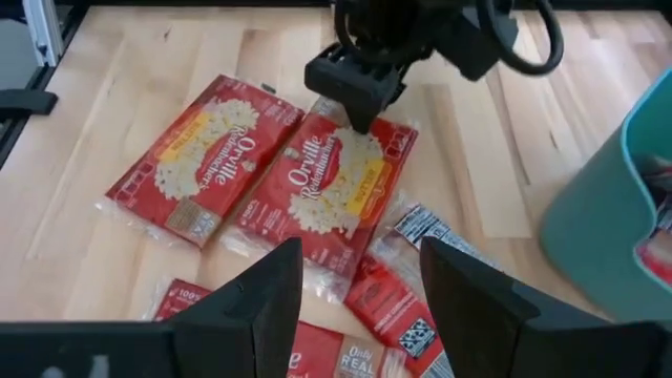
whats the distance to the teal basket seen at (599, 222) from the gripper fingers
Report lengths in centimeters.
Answer:
18.2
How much approach distance remains between the fingertips and the red popcorn bag seen at (183, 185)? Report lengths in centimeters.
Answer:
17.3
Work out how far left or right the red popcorn bag seen at (183, 185) is from the claw. Report lengths in centimeters. Use signs: + is left.
Answer:
+13.6
